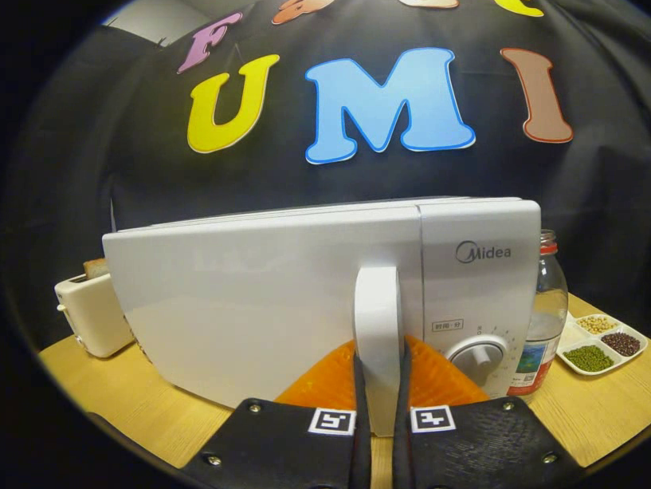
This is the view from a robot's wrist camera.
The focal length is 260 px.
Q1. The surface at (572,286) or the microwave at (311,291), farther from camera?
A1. The surface at (572,286).

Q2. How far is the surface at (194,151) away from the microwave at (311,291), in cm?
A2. 67.1 cm.

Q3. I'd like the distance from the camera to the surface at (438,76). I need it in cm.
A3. 39.4 cm.

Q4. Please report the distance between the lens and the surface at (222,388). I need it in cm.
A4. 18.8 cm.

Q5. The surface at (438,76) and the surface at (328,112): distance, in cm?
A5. 25.1 cm.

